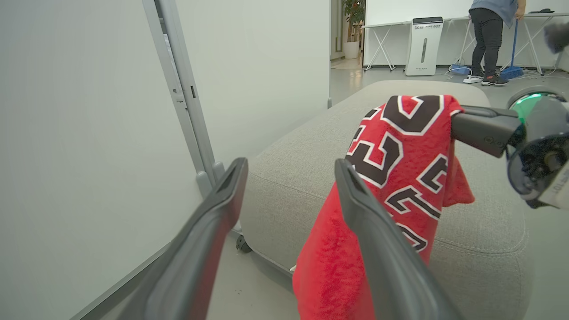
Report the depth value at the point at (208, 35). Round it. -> 64 centimeters
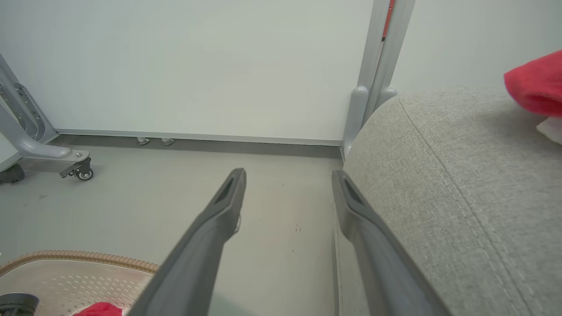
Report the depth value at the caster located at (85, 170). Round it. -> 59 centimeters
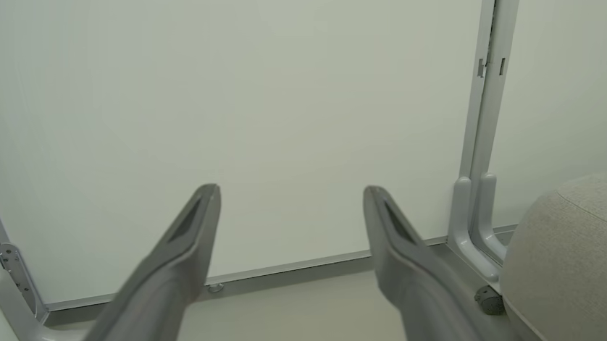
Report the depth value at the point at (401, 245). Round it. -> 9 centimeters
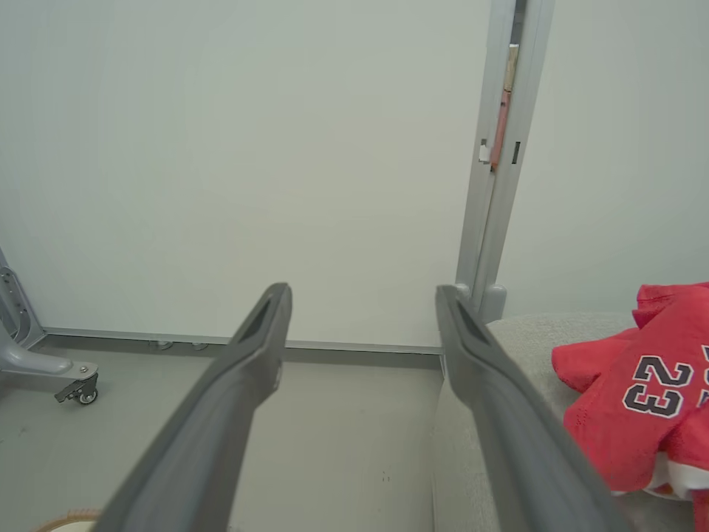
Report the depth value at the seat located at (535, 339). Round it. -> 38 centimeters
